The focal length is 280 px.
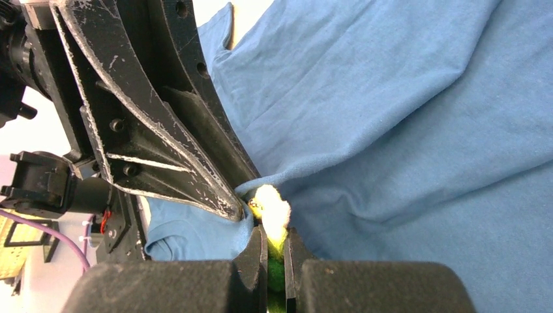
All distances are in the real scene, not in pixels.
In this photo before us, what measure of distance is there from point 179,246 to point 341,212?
0.22 metres

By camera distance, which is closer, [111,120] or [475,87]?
[111,120]

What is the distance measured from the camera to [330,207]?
0.21m

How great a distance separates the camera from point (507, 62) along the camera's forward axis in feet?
0.54

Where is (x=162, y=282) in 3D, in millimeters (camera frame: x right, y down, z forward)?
(-14, 14, 32)

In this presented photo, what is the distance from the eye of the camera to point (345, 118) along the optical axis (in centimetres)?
22.6

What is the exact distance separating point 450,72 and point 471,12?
4.3 centimetres

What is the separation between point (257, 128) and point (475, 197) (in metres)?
0.19

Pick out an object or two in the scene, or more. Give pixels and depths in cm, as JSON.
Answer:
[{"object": "brooch", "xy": [272, 208], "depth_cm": 13.8}]

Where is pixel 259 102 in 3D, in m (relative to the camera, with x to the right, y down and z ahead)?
(-0.023, -0.060, 0.295)

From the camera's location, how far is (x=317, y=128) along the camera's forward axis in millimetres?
240

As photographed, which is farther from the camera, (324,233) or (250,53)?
(250,53)

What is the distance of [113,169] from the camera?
157 mm

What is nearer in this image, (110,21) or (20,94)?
(110,21)

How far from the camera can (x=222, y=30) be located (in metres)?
0.38

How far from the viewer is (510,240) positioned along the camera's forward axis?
0.15 meters

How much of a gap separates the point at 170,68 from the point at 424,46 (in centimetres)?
17.2

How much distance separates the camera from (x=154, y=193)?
0.16m
